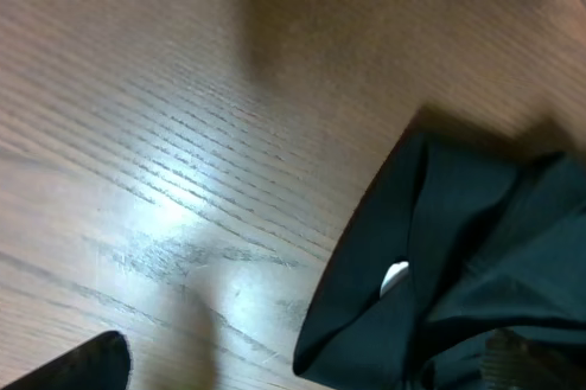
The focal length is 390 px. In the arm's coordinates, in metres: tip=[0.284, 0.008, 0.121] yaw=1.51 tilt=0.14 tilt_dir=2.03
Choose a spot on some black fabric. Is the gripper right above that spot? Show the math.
Black fabric: pixel (543, 260)
Going straight down, the gripper lands at: (278, 184)
Offset right in the picture ~ 0.155 m
Offset up in the picture ~ -0.043 m
Picture right, in the arm's axes = (cos(yaw), sin(yaw)) = (cos(1.51), sin(1.51)) = (0.061, 0.998)
Picture up, in the arm's axes = (-sin(yaw), cos(yaw)) = (-0.998, 0.061)
Move = offset right * picture right + offset up * picture up = 0.155 * (0.061, 0.998) + (-0.043) * (-0.998, 0.061) = (0.052, 0.152) m
Goal = tip + move = (0.284, 0.008) + (0.052, 0.152) = (0.336, 0.160) m
Length of the move = sqrt(0.052**2 + 0.152**2) = 0.161 m
Lined up (within 0.02 m)? 0.161 >= 0.02, so no
